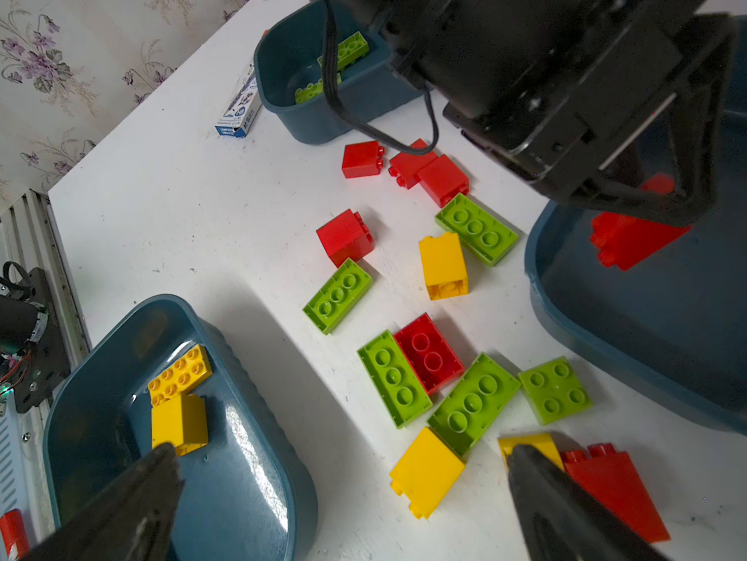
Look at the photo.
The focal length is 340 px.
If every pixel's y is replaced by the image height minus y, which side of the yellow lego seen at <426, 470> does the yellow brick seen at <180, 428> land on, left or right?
left

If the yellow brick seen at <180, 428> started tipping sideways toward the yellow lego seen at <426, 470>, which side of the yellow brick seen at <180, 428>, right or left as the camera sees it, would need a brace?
right

